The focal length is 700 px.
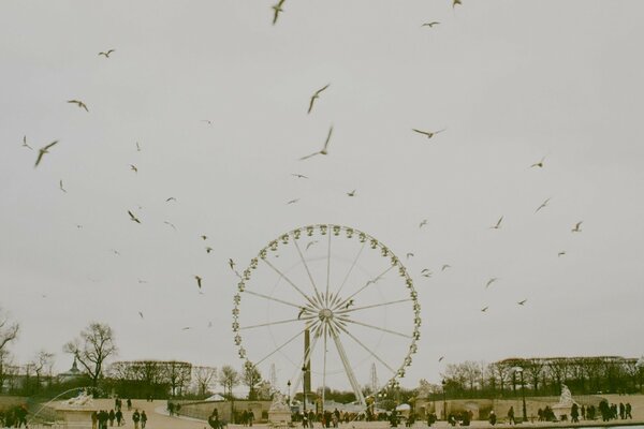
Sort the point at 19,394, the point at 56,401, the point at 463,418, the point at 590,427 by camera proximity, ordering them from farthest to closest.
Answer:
1. the point at 19,394
2. the point at 56,401
3. the point at 463,418
4. the point at 590,427

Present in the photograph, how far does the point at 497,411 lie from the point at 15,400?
3943cm

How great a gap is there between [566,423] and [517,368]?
3.90 metres

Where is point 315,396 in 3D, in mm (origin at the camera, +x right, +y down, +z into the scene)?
(-717, 18707, 72375)

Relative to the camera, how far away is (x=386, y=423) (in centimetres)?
4456

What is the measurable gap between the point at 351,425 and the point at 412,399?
1731 centimetres

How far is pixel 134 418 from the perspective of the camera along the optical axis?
34.3 m

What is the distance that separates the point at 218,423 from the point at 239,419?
17.4 metres

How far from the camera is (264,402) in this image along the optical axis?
201 ft

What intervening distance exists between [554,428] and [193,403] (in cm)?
3290

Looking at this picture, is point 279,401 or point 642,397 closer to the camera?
point 279,401

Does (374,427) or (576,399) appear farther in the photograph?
(576,399)

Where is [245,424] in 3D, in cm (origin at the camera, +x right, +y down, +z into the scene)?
(-481, 1316, 4416)

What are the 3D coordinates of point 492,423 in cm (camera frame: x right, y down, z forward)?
(924, 1134, 3822)

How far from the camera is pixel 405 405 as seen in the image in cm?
6094

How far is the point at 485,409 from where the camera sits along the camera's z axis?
63062 millimetres

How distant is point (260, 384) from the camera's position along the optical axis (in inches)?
1626

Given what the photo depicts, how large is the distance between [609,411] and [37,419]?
3411 cm

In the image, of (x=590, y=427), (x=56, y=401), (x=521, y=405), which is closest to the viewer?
(x=590, y=427)

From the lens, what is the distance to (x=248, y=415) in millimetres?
42812

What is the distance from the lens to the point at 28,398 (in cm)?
4916

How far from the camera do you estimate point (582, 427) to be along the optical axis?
33.6 m

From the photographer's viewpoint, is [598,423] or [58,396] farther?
[58,396]
